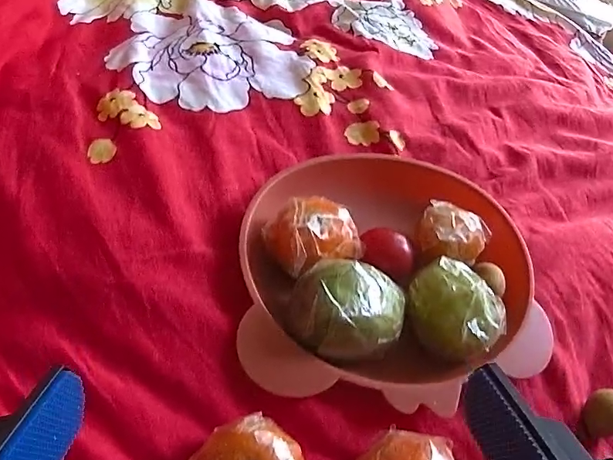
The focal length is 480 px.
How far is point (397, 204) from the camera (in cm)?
26.1
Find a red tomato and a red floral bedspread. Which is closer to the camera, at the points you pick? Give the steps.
Red tomato: at (385, 248), depth: about 23.0 cm
Red floral bedspread: at (29, 133), depth: about 25.4 cm
Compare the depths: 23.0 < 25.4
Answer: red tomato
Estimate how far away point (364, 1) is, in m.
0.408
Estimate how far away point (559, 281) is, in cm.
24.4
